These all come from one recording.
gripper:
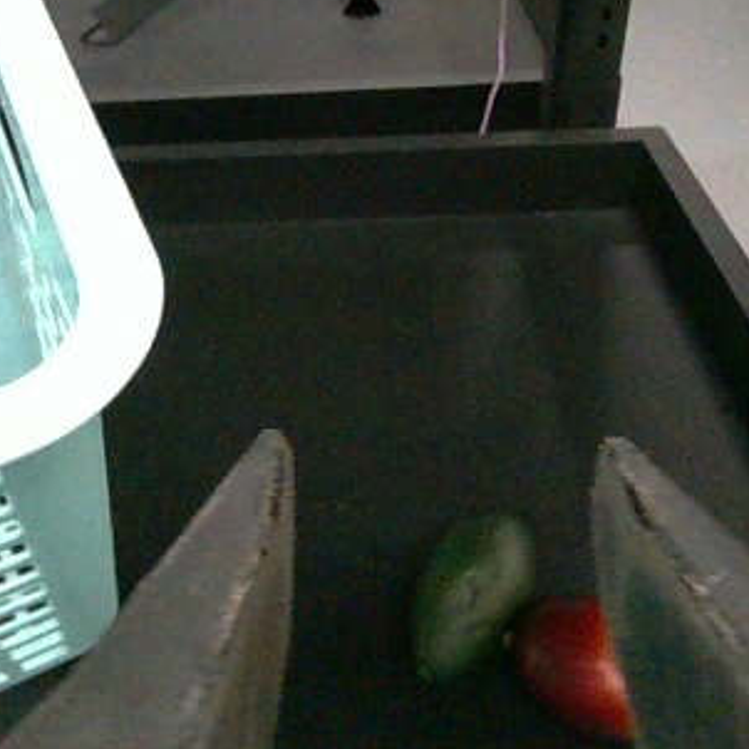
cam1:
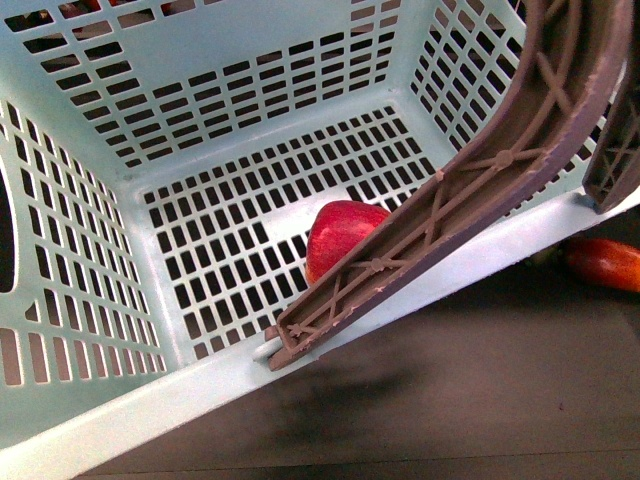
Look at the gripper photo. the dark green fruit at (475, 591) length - 0.090 m.
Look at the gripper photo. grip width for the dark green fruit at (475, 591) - 0.049 m.
